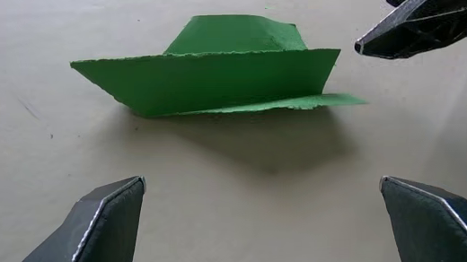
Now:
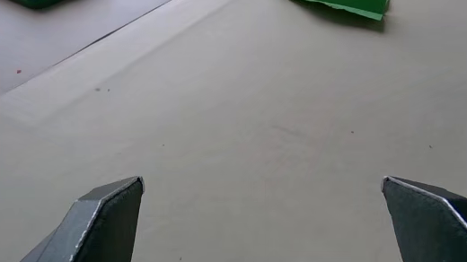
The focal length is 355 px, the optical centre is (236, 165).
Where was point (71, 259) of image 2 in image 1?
on the gripper
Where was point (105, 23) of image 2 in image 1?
out of view
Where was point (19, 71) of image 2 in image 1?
out of view
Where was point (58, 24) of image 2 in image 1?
out of view
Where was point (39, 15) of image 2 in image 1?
out of view
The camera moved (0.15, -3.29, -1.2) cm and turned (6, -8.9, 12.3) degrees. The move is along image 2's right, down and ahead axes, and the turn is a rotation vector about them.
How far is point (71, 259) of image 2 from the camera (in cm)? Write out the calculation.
Same point in image 1: it moves with the camera, so can't triangulate
Depth by eye ≈ 6.2 cm
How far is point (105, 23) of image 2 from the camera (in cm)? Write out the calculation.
Same point in image 1: out of view, so can't triangulate
Depth by eye ≈ 32.8 cm
